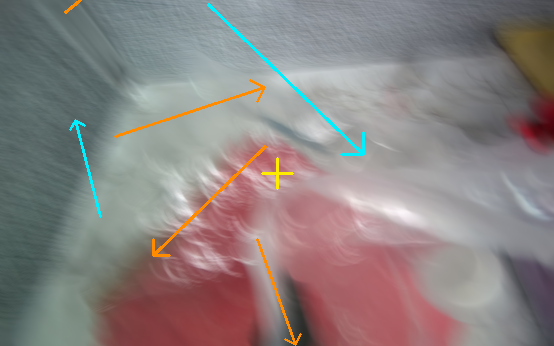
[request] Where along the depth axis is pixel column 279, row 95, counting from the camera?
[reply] 36.6 centimetres from the camera.
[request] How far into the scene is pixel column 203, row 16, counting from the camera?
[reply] The camera is 37.5 centimetres from pixel column 203, row 16.
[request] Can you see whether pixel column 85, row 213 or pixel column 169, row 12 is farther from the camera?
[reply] The farther one is pixel column 169, row 12.
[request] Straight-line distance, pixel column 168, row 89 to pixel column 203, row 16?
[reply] Best guess: 14.6 centimetres.
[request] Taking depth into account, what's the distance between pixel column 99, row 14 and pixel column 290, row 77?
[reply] Looks like 36.5 centimetres.
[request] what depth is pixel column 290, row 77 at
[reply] Somewhere near 38.7 centimetres.
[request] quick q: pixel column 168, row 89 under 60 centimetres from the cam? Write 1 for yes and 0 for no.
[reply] 1
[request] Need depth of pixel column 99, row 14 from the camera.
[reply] Estimated at 36.9 centimetres.
